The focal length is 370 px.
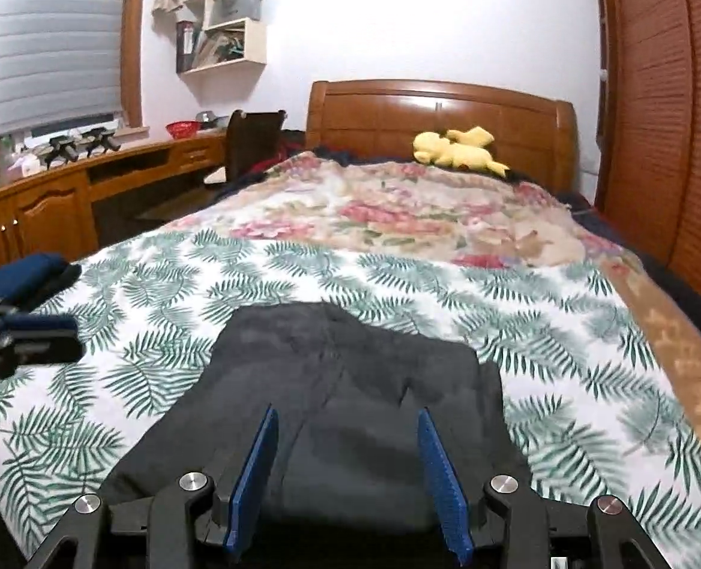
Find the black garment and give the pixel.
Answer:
(345, 400)

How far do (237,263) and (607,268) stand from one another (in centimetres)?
74.4

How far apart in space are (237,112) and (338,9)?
1.101m

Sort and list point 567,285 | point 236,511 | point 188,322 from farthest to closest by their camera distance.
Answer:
1. point 567,285
2. point 188,322
3. point 236,511

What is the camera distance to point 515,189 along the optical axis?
1.515m

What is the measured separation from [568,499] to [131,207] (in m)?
1.832

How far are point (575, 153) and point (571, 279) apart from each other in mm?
1482

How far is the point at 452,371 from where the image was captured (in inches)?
12.95

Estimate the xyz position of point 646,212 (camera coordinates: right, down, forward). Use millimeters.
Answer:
(989, -268, 926)

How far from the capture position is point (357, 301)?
1.898 ft

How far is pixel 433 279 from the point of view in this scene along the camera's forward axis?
2.174ft

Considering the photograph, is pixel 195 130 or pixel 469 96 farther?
pixel 195 130

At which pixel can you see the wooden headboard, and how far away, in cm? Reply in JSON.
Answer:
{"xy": [442, 112], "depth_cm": 175.5}

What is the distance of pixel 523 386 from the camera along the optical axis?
381 millimetres

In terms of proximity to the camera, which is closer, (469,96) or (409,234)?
(409,234)

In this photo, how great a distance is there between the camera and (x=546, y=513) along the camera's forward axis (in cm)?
6.0

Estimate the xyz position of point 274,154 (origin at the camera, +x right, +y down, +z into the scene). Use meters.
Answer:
(-0.381, -0.664, 1.772)

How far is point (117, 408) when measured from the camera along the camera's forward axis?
0.315 m

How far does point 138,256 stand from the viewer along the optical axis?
0.773 metres
